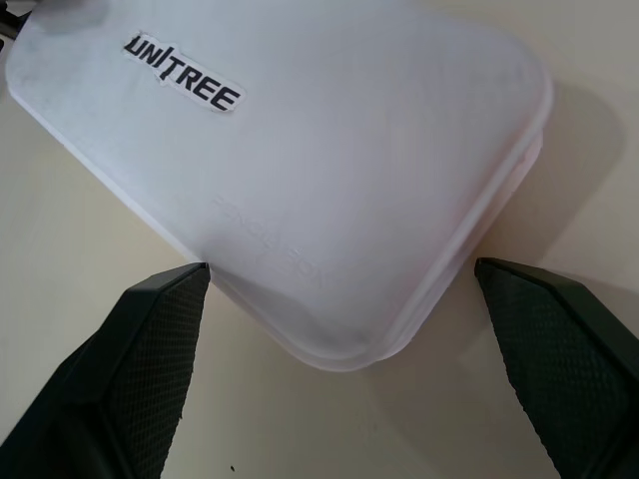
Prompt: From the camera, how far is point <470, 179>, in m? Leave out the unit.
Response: 0.082

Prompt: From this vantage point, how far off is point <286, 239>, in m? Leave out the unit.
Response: 0.099

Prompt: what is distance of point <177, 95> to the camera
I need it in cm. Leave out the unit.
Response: 12.1

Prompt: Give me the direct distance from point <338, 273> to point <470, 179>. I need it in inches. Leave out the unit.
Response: 1.4

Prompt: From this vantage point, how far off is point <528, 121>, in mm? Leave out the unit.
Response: 83

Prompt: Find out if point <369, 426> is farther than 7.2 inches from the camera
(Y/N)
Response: N.

